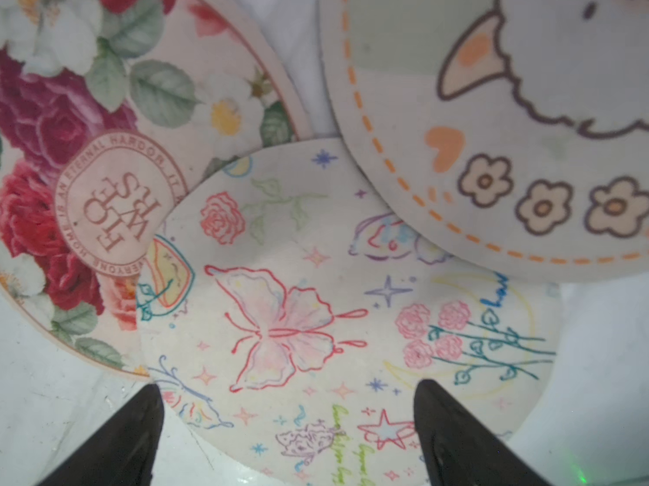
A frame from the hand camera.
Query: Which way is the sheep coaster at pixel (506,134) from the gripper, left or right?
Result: Pretty sure it's right.
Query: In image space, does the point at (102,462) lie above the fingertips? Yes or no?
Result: No.
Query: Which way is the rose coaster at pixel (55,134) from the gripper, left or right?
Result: Pretty sure it's left.
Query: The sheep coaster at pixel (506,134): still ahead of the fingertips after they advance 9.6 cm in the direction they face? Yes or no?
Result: no
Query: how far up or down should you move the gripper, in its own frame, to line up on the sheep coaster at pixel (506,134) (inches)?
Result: Move 2.8 in up.
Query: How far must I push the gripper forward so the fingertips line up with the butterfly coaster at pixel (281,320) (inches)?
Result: 1.6 in more.
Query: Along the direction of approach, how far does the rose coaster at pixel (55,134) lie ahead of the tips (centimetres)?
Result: About 6.6 cm along the axis.
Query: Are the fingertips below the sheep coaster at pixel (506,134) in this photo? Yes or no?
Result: Yes.
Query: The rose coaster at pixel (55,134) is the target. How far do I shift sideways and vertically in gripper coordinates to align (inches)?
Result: It's 3.9 in left and 2.7 in up.
